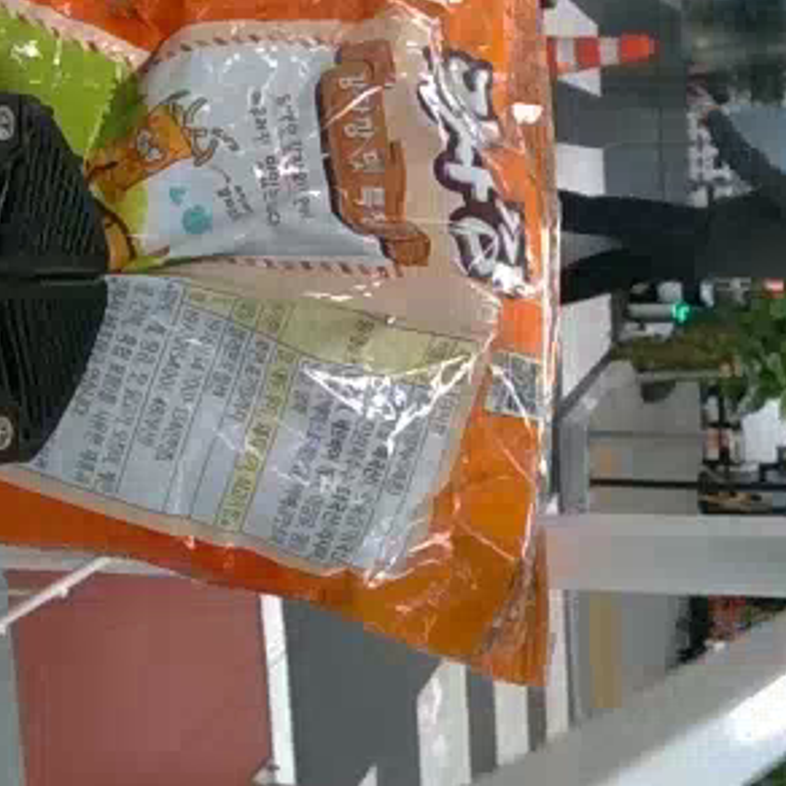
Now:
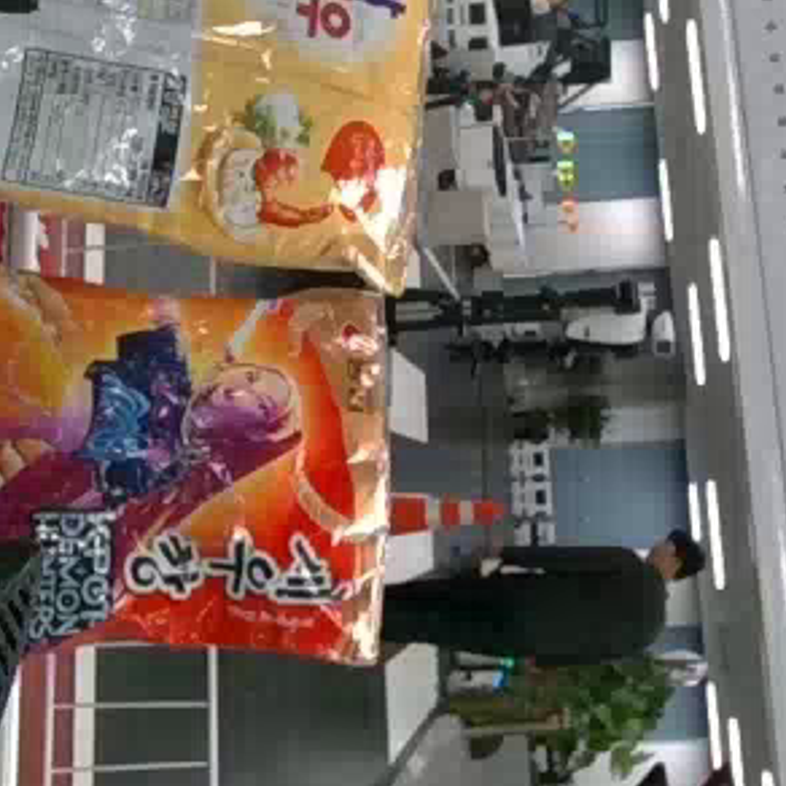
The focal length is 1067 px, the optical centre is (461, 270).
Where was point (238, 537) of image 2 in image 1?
out of view
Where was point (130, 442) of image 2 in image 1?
out of view
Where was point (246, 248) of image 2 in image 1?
out of view
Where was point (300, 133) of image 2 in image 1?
out of view
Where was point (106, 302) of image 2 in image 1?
out of view
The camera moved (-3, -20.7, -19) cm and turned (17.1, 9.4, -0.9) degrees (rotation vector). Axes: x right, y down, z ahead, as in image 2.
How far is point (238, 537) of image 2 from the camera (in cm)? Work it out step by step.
Match in image 1: out of view, so can't triangulate
Depth by eye: about 44.0 cm
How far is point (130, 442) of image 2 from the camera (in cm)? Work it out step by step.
Match in image 1: out of view, so can't triangulate
Depth by eye: about 42.8 cm
